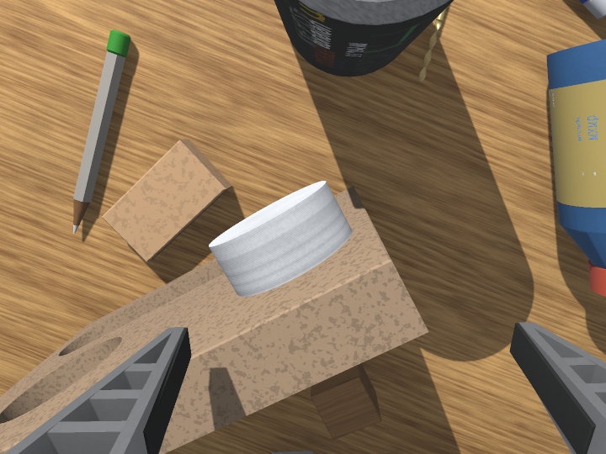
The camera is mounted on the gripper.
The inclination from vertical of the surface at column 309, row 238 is 60°.
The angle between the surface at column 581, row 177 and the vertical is 25°.
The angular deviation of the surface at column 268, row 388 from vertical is 90°.
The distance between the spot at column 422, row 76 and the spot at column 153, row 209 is 149 millimetres.
